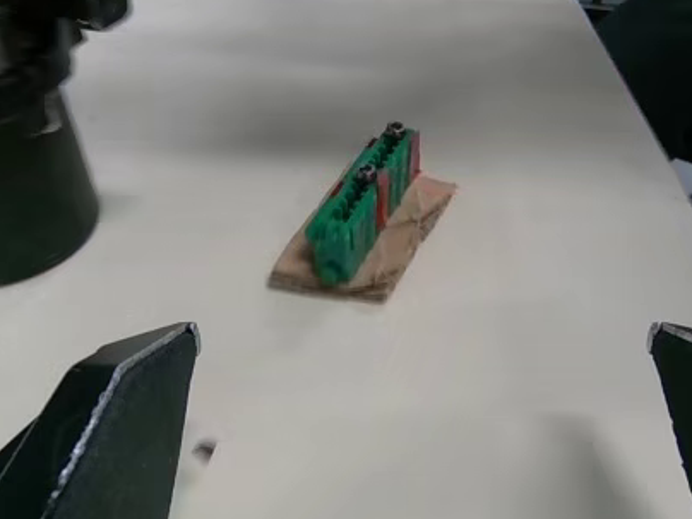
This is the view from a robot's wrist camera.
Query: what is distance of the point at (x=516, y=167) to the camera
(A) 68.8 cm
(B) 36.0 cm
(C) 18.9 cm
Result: (C) 18.9 cm
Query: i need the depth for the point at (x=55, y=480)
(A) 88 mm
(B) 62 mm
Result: (B) 62 mm
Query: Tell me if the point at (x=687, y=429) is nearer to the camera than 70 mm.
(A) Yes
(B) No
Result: (B) No
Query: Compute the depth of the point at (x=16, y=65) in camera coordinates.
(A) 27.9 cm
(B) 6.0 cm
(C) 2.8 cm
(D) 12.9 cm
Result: (D) 12.9 cm
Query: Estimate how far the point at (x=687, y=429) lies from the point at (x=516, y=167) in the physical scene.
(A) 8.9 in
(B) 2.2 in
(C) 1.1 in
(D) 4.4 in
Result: (D) 4.4 in
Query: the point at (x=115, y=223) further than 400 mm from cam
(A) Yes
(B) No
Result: (B) No
